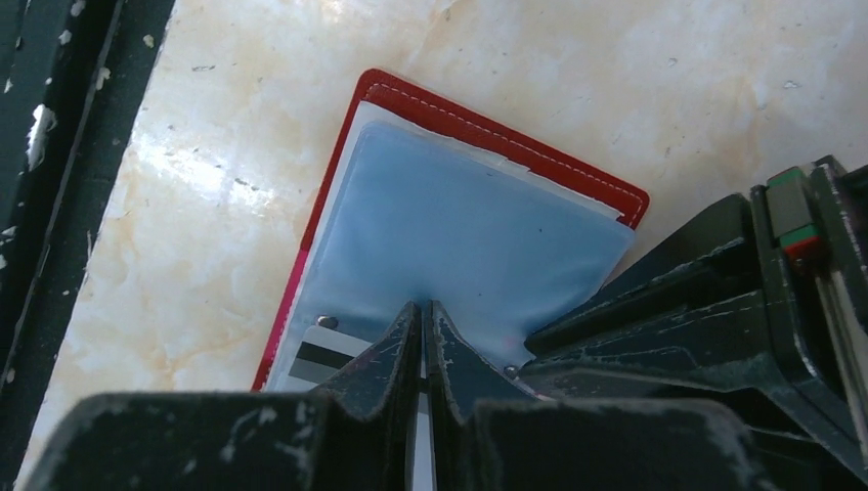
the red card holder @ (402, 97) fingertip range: 7 centimetres
